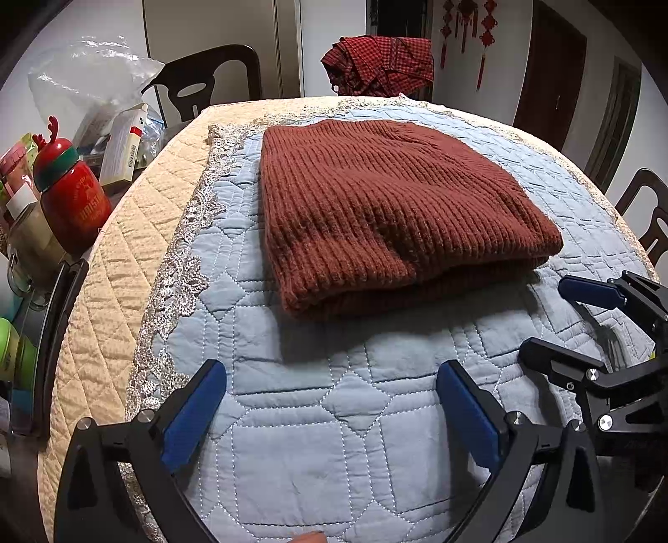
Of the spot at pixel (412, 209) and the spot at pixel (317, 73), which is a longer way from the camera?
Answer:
The spot at pixel (317, 73)
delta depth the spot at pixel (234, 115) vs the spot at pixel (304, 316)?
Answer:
0.270 m
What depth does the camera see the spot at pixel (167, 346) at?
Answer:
0.117 m
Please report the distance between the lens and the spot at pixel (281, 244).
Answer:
0.119 m
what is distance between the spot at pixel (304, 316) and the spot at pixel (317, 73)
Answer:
1.902 m
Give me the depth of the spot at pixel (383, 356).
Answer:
0.117 m
